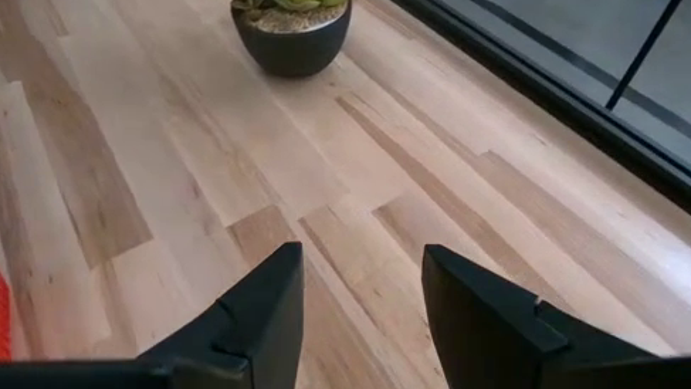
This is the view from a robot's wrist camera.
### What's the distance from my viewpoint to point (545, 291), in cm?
29.1 centimetres

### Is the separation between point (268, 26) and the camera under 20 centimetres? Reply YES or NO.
NO

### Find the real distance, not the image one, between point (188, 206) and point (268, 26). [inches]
6.1 inches

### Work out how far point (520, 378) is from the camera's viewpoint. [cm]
6.5 centimetres

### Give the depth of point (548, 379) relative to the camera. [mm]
58 millimetres

